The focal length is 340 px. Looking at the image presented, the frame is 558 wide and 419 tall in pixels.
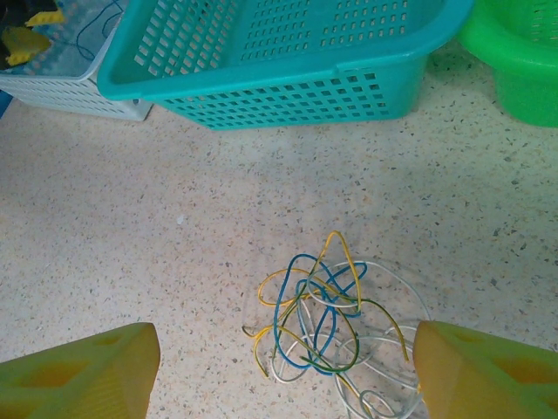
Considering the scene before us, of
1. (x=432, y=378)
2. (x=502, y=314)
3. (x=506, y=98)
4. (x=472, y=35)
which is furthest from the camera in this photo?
(x=506, y=98)

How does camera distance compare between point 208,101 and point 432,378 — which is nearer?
point 432,378

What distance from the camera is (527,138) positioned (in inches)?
8.88

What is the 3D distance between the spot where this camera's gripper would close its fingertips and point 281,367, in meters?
0.16

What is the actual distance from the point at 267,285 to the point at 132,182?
20.2 cm

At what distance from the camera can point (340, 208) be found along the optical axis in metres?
0.26

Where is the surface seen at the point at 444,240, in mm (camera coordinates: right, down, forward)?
(108, 18, 223)

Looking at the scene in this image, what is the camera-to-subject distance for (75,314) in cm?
32.9

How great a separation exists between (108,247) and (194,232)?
0.11m

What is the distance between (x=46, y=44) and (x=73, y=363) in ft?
1.56

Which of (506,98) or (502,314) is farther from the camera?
(506,98)

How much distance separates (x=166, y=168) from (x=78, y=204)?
0.413ft

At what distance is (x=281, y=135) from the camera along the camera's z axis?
1.014ft

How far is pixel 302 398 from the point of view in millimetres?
222

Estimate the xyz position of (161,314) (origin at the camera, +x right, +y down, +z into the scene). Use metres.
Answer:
(-0.101, 0.086, 0.289)

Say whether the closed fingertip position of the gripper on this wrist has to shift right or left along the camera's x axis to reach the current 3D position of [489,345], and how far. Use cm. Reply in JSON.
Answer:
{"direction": "right", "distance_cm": 4.5}

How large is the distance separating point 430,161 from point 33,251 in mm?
429

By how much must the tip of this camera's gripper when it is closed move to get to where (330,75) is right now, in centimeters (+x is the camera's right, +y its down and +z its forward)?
(2.4, -10.6, 8.4)

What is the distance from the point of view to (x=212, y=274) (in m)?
0.28

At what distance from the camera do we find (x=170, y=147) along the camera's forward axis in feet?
1.19

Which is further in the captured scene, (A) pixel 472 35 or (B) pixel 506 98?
(B) pixel 506 98

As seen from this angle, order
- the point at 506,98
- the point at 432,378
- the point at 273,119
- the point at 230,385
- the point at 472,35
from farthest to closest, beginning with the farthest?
the point at 273,119 > the point at 230,385 > the point at 506,98 > the point at 472,35 > the point at 432,378

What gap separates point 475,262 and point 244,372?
0.17 metres

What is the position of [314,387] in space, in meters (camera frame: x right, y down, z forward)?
(0.022, 0.114, 0.222)

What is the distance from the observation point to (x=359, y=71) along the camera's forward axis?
0.20m

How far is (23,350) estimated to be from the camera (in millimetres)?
340

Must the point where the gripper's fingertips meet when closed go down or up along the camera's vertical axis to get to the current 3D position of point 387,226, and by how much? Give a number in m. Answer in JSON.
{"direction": "up", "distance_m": 0.025}
